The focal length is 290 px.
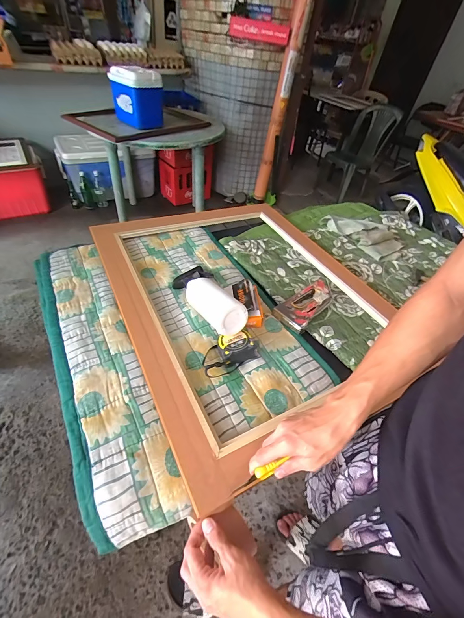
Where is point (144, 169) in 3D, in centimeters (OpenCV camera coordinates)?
(-76.7, -122.5, 253.8)

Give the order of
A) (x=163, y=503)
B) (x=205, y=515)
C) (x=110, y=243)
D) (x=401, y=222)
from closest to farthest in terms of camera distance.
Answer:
(x=205, y=515) < (x=163, y=503) < (x=110, y=243) < (x=401, y=222)

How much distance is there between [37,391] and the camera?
128.7cm

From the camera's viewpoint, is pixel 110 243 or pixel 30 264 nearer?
pixel 110 243

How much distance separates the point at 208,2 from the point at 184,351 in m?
2.669

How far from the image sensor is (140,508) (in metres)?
0.393

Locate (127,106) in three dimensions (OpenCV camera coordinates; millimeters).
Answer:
(-651, -1258, 1801)

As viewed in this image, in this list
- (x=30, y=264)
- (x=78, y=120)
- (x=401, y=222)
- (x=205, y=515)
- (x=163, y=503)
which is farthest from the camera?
(x=30, y=264)

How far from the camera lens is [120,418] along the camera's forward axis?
17.96 inches

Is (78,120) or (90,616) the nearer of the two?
(90,616)

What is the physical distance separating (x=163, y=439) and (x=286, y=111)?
2603 mm

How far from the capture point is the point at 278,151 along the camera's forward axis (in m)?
2.531

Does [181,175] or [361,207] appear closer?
[361,207]

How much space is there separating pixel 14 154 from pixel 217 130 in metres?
1.562

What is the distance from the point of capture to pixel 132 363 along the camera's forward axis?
52.8 cm

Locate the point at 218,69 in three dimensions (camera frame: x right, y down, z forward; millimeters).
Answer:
(-103, -1877, 2273)

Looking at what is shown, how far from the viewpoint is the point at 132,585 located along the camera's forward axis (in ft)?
2.864

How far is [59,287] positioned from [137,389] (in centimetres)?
33.2

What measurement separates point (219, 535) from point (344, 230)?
2.963 ft

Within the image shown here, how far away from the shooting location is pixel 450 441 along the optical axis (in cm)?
24.1

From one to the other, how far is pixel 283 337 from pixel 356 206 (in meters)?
0.834

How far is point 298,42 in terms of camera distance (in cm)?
199.4

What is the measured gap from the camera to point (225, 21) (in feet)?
6.626
